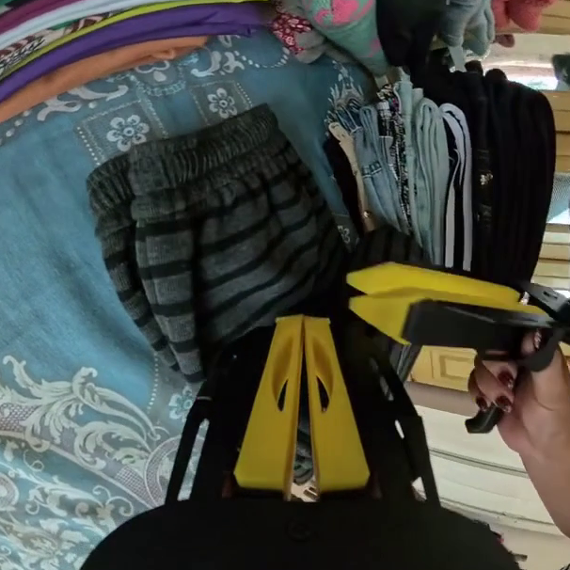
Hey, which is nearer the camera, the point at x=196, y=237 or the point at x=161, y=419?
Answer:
point at x=196, y=237
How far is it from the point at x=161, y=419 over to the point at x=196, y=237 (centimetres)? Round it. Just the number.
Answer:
26
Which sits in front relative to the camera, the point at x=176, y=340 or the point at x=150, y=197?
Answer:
point at x=150, y=197
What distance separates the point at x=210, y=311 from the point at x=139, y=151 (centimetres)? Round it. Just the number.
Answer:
19
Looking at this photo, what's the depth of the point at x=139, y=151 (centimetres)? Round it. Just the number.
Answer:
23
